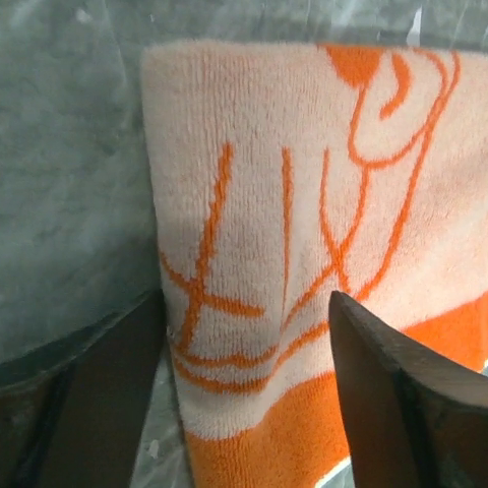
Operator: How long is a straight line from the fingertips to the towel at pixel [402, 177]?
Robot: 9 cm.
